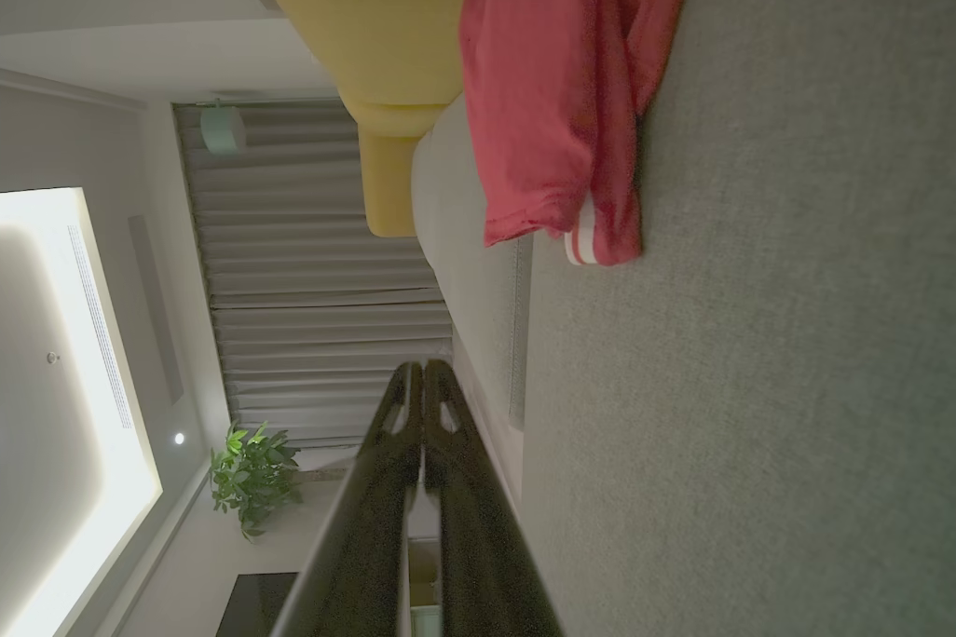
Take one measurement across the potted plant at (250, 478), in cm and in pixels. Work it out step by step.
True size: about 69.0 cm
Endpoints: (215, 508), (288, 447)
Size in pixels = sqrt((288 - 215)^2 + (508 - 447)^2) = 95 px
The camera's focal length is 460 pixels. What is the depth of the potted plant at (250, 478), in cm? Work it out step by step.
Depth = focal length * true size / size in pixels = 460 * 69.0 / 95 = 334.1 cm
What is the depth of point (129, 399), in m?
3.140
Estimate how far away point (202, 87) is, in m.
2.736
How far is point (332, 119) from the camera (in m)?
3.371
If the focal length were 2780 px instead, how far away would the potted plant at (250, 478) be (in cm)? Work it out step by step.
Depth = focal length * true size / size in pixels = 2780 * 69.0 / 95 = 2019.2 cm
